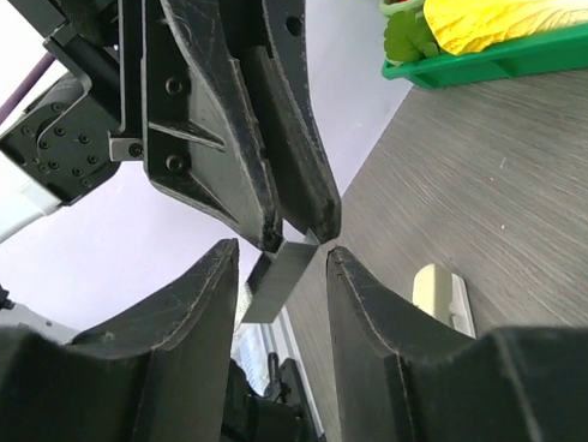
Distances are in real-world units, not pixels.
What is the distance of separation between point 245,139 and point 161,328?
0.230 ft

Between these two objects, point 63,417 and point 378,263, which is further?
point 378,263

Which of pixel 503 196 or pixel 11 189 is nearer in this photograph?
pixel 11 189

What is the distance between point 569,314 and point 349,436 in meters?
0.30

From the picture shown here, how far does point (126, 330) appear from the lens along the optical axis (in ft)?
0.25

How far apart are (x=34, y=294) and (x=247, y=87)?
728 mm

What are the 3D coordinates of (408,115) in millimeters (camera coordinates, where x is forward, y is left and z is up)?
(617, -152, 140)

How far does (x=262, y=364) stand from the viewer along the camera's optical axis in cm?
70.1

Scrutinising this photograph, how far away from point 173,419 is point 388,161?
579mm

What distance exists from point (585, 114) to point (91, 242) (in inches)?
26.13

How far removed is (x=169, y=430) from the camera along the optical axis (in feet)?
0.22

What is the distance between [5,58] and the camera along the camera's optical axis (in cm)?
54.6

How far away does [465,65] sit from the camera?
47.1cm

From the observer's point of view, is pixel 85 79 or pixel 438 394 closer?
pixel 438 394

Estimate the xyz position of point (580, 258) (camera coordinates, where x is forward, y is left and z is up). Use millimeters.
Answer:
(335, -203, -27)

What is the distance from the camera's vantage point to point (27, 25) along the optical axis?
1.757ft

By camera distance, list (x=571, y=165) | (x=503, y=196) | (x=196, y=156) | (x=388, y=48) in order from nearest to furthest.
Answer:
(x=196, y=156)
(x=571, y=165)
(x=503, y=196)
(x=388, y=48)

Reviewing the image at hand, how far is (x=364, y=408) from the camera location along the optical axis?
3.03 inches

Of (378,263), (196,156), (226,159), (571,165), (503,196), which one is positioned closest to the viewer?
(226,159)

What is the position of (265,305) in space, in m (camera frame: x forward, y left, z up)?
(0.143, 0.009, -0.025)

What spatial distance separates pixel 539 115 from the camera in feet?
1.37

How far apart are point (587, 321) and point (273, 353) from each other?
0.42 metres

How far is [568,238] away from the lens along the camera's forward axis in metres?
0.35
